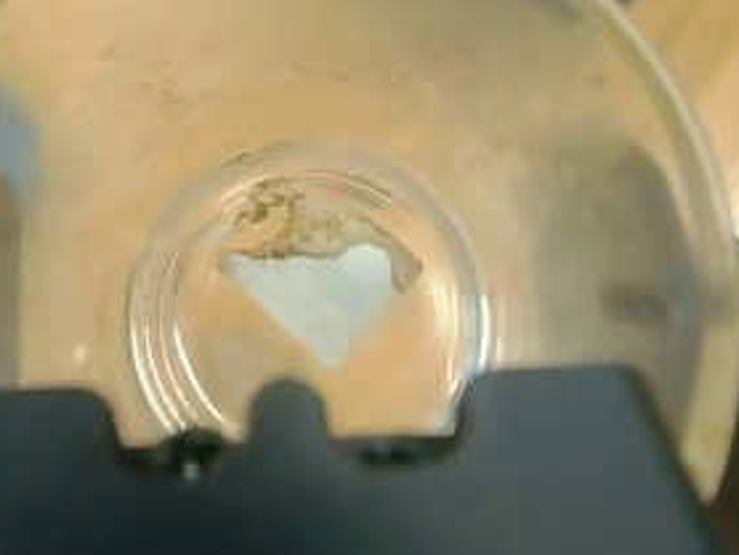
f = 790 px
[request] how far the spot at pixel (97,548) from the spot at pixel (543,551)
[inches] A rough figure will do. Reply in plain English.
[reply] The distance separating the spot at pixel (97,548) and the spot at pixel (543,551) is roughly 1in.
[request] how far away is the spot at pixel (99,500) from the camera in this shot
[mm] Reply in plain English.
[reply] Relative to the camera, the spot at pixel (99,500) sits at a depth of 51mm.
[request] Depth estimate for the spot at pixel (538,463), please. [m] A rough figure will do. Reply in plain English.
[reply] The distance between the lens and the spot at pixel (538,463) is 0.05m.
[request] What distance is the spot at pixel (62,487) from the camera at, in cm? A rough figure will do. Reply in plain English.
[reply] In this image, the depth of the spot at pixel (62,487) is roughly 5cm.
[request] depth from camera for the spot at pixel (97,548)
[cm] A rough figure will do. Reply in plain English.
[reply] From the lens, the spot at pixel (97,548) is about 5cm away.
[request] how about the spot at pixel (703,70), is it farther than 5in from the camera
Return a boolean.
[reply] True
